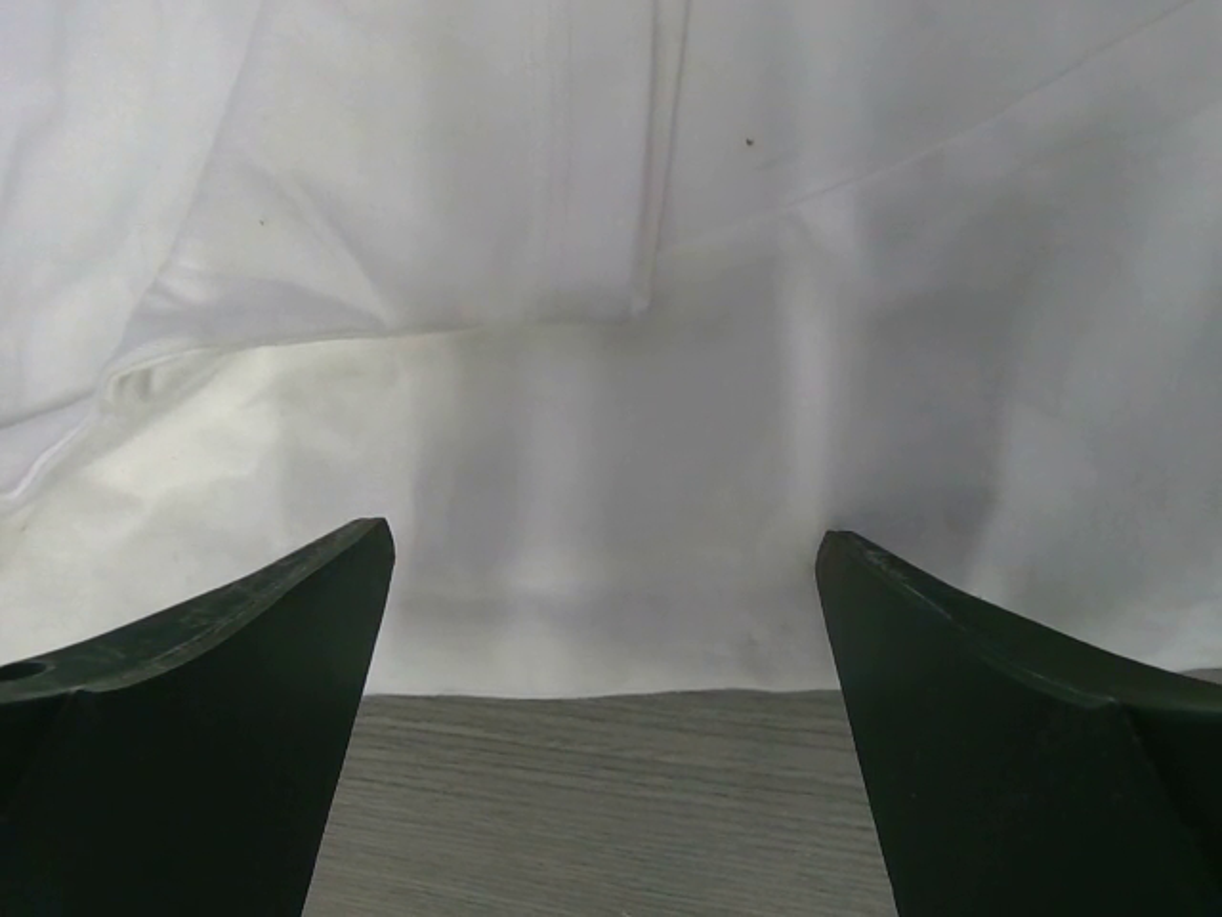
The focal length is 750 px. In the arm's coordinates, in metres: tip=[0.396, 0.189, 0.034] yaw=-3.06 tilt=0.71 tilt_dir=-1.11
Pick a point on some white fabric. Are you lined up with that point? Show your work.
White fabric: at (927, 329)
Where the gripper would land, going straight down: (622, 525)
Error right in the picture ≈ 0.059 m
Error up in the picture ≈ 0.043 m
Picture right, in the arm's axes = (cos(yaw), sin(yaw)) = (cos(-3.06), sin(-3.06)) = (-0.997, -0.082)
Picture up, in the arm's axes = (-sin(yaw), cos(yaw)) = (0.082, -0.997)
Move = error right × picture right + error up × picture up = 0.059 × (-0.997, -0.082) + 0.043 × (0.082, -0.997) = (-0.055, -0.048) m
Target = tip + move = (0.396, 0.189) + (-0.055, -0.048) = (0.341, 0.141) m
Length of the move = √((-0.055)² + (-0.048)²) = 0.073 m
Lined up (within 0.02 m)? 0.073 ≥ 0.02, so no
